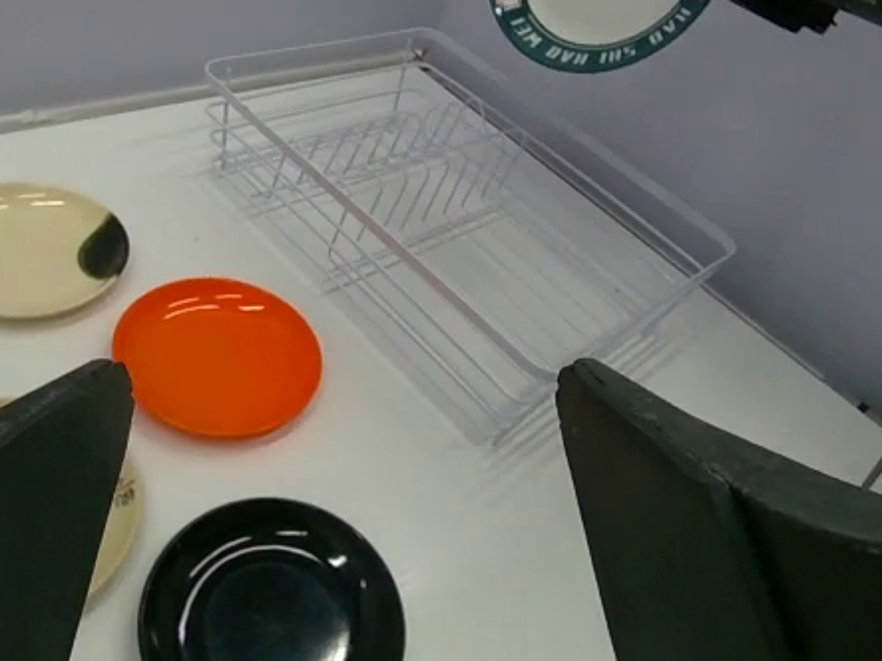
- Am I, at my fingertips, closer than 400 mm to the glossy black plate near (273, 610)? Answer yes or no.
- Yes
- What lateral offset separates the orange-red plate near (223, 361) from the gripper's fingertips?
- 103 mm left
- Fingertips to the gold patterned plate near (126, 518), what's the distance?
- Approx. 357 mm
- how far do the fingers have to go forward to get to the orange-red plate near (223, 361)
- Approx. 232 mm
